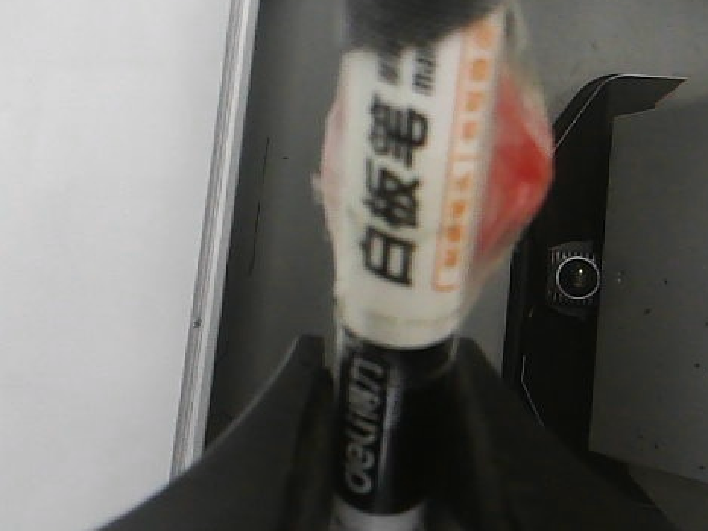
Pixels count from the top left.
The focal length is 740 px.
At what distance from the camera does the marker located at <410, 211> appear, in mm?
84 mm

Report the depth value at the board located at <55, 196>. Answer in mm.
336 mm

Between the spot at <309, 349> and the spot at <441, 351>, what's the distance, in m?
0.027 m

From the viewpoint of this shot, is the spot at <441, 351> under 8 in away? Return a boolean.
true

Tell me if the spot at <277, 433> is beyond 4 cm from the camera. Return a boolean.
true

